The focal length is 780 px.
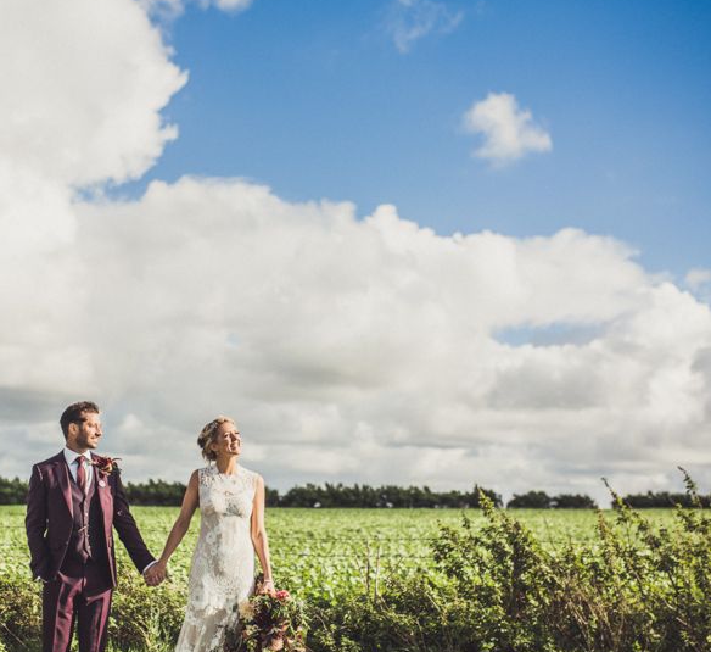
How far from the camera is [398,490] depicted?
258ft

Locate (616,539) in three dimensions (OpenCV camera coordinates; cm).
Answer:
(342, 280, 1018)

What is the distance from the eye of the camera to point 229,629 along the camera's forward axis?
691 centimetres

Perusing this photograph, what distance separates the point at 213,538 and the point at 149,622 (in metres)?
3.60

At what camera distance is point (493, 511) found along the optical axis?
1037 centimetres

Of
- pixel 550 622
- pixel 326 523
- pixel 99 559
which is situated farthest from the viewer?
pixel 326 523

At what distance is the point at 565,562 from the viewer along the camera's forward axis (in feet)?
32.6

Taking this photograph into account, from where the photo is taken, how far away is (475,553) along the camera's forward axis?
10116 millimetres

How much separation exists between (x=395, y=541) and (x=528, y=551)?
19911mm

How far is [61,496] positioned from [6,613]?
455 centimetres

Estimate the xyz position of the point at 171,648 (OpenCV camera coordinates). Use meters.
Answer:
(-2.31, 4.05, 9.69)

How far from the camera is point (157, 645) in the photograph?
975cm

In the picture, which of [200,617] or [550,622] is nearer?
[200,617]

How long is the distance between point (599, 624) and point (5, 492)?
250ft

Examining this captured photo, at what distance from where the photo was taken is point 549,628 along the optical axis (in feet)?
31.6

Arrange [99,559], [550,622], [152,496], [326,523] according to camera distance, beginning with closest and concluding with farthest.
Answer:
[99,559]
[550,622]
[326,523]
[152,496]

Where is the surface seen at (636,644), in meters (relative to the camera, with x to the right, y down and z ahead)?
(3.42, 3.88, 9.43)

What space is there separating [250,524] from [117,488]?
1237mm

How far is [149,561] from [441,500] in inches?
2891

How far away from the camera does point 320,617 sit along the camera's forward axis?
31.8 ft

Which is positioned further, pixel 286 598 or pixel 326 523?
pixel 326 523

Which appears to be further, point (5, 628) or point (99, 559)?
point (5, 628)

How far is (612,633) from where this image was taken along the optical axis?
954 cm
